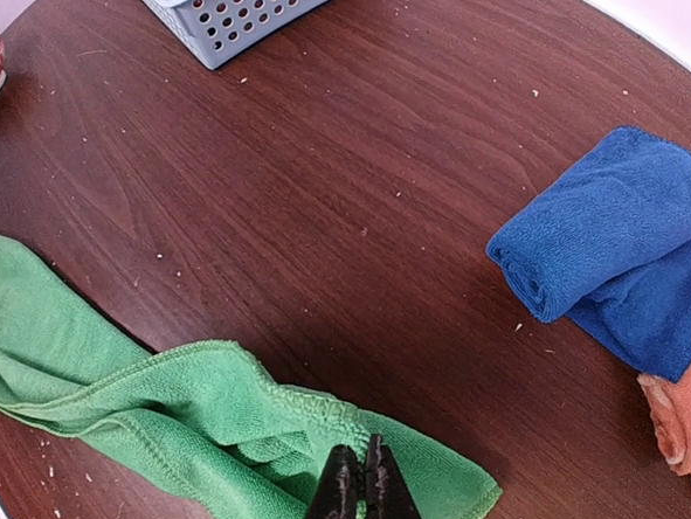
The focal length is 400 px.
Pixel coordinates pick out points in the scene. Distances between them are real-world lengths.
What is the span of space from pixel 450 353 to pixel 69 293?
264 millimetres

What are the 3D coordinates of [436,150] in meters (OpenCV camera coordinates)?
(0.059, -0.071, 0.246)

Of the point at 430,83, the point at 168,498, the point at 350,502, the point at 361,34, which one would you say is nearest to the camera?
the point at 350,502

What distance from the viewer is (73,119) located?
0.307 m

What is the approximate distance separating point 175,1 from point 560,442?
1.191 feet

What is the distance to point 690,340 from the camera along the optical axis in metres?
0.156

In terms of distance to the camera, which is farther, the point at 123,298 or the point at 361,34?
the point at 361,34

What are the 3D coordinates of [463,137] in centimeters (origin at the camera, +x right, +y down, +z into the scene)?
(7.8, -8.1, 24.6)

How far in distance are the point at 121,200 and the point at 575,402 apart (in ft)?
1.097

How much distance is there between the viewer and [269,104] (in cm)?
27.4

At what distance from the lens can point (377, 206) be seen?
23.9 cm

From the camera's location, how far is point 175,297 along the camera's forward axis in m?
0.236

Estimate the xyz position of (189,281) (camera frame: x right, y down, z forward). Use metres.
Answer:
(-0.099, 0.014, 0.239)

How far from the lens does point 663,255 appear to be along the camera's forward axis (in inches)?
6.57

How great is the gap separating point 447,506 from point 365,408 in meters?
0.069

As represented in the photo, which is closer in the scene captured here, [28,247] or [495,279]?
[495,279]

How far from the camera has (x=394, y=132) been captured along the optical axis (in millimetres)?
253

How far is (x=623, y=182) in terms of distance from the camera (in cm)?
17.3

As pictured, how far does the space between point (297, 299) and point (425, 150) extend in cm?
12.4

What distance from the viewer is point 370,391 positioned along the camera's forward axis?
0.206m

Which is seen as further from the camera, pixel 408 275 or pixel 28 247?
pixel 28 247

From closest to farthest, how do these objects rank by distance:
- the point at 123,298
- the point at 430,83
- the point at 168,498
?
the point at 168,498, the point at 123,298, the point at 430,83

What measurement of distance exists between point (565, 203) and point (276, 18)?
0.265m
